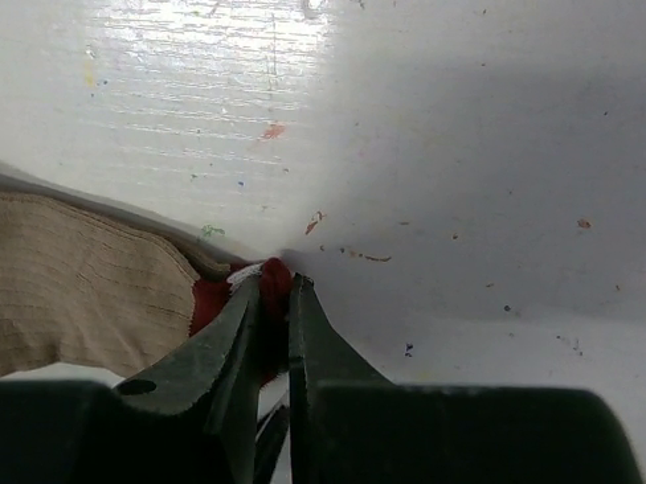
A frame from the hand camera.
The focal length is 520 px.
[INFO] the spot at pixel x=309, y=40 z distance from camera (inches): 4
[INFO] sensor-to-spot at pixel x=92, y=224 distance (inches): 6
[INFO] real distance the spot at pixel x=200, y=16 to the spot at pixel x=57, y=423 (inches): 4
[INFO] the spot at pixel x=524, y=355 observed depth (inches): 6
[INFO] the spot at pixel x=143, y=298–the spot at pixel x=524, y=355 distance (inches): 5
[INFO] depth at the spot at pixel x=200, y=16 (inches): 4
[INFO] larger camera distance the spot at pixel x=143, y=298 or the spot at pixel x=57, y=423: spot at pixel x=143, y=298
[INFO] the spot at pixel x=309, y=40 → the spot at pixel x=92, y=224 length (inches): 4
